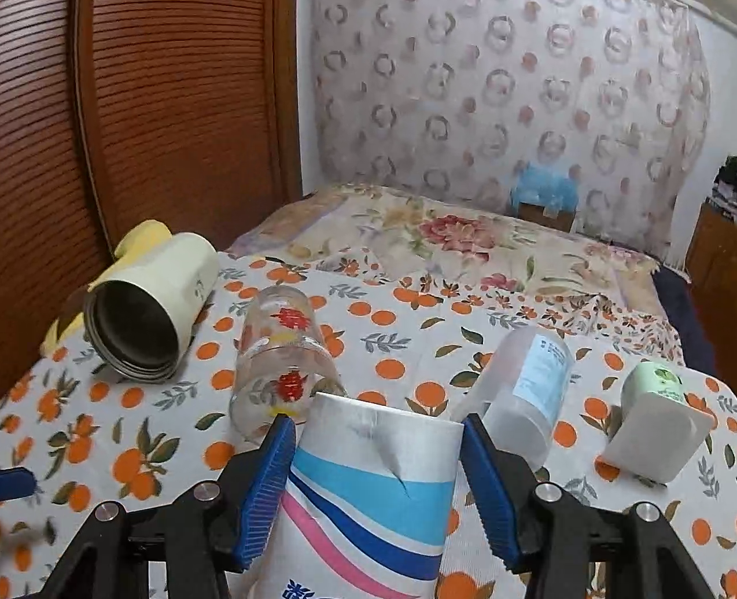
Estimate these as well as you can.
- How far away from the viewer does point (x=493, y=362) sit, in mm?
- About 201 millimeters from the camera.
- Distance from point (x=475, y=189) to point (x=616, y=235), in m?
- About 0.884 meters apart.
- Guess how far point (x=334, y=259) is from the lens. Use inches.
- Somewhere near 34.2 inches.
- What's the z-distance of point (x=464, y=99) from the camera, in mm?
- 1712 millimeters or so.
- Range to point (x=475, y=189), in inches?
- 77.4 inches from the camera.
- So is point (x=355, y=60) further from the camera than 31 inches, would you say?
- Yes
